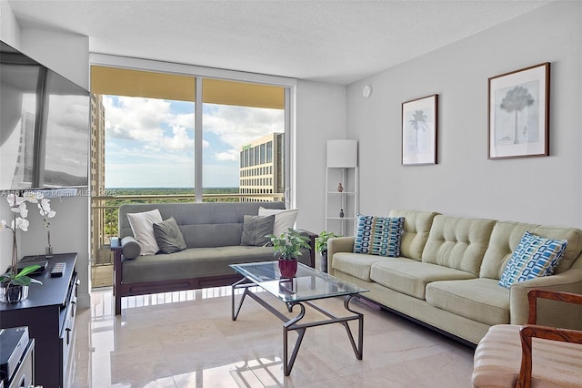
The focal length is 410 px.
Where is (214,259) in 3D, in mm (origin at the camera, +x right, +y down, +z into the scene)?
(-761, 644, 4012)

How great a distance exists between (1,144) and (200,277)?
2150 mm

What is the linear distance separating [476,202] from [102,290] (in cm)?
403

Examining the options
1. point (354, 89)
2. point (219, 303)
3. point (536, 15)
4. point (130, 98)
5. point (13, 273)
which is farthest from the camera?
point (354, 89)

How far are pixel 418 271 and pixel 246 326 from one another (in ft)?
4.85

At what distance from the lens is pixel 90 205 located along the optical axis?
173 inches

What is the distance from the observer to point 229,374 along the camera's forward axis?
8.23 feet

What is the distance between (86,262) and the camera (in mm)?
3992

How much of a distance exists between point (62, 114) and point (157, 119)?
1631 mm

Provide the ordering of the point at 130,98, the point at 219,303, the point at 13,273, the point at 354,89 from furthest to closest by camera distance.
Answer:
the point at 354,89, the point at 130,98, the point at 219,303, the point at 13,273

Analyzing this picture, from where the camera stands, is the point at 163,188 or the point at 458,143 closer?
the point at 458,143

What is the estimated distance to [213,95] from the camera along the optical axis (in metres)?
5.17

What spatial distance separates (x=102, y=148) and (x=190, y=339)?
2582 mm

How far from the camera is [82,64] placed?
394cm

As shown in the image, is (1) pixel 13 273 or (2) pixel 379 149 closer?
(1) pixel 13 273

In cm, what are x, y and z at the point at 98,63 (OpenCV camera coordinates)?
(-211, -143, 444)

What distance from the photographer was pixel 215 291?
444 centimetres

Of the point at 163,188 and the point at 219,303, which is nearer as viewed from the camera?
the point at 219,303

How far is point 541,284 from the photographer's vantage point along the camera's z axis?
2.43 m

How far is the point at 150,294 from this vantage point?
13.5 feet

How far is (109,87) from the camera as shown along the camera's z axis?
4.60 meters

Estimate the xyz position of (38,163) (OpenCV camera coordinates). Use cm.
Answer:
(-177, -21, 284)

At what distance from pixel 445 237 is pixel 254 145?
9.13 feet
